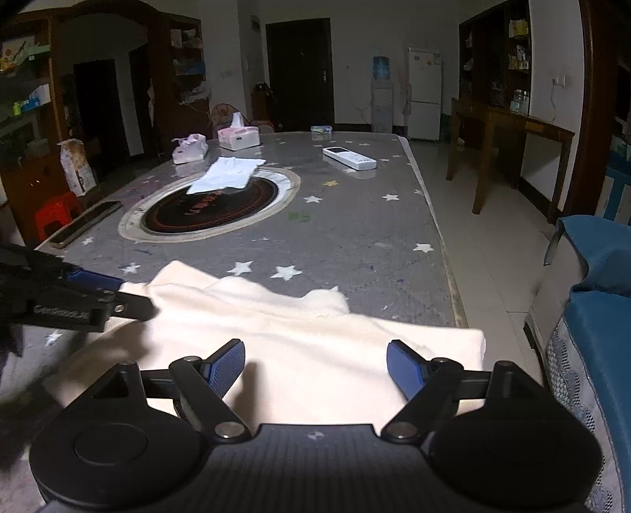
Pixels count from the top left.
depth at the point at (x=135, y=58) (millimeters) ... 2967
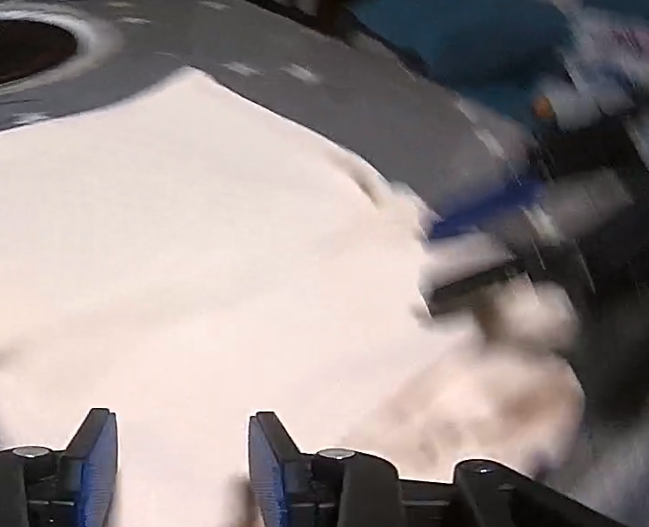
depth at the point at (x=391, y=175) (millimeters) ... 396
